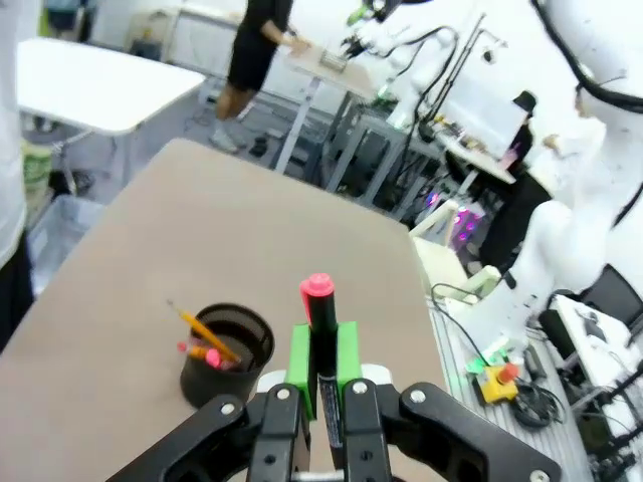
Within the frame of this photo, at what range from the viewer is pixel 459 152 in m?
2.271

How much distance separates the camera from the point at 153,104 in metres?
0.841

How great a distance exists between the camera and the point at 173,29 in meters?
3.050

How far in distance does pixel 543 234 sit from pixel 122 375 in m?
0.810

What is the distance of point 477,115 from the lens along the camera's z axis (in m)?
2.350

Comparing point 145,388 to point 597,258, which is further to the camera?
point 597,258

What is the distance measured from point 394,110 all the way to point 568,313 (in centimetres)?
176.7

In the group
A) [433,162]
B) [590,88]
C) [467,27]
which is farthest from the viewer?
[467,27]

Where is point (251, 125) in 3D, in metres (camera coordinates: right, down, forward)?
(-0.671, -1.160, 3.272)

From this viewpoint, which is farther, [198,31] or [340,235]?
[198,31]

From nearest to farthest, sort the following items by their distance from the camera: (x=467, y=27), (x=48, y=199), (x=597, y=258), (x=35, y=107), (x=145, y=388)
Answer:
1. (x=145, y=388)
2. (x=597, y=258)
3. (x=35, y=107)
4. (x=48, y=199)
5. (x=467, y=27)

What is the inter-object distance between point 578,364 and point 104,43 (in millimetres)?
5005

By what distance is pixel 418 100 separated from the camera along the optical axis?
222.9 cm

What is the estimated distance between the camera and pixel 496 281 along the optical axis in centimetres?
101.0

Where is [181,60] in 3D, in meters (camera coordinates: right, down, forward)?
(-1.534, -2.031, 3.396)

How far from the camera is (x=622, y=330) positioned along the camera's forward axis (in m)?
1.149

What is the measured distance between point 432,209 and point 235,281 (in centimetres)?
243.1

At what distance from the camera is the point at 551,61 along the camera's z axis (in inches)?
127.47

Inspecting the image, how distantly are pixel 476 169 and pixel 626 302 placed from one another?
1.466 m

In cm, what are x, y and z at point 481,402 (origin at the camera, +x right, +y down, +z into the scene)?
(35.7, 34.6, 71.6)

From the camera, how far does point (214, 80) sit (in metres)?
3.511

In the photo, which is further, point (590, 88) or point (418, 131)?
point (418, 131)

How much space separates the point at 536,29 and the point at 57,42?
430.9 centimetres
